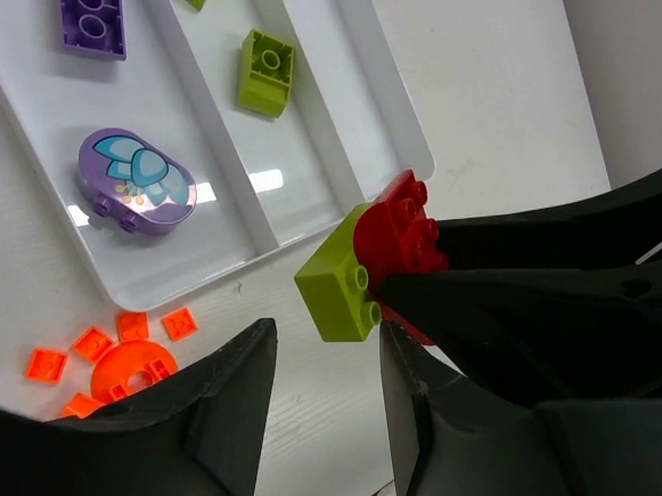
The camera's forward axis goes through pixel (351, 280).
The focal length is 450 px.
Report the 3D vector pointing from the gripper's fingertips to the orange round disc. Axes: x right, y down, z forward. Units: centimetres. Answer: (-11.6, 3.2, 10.4)
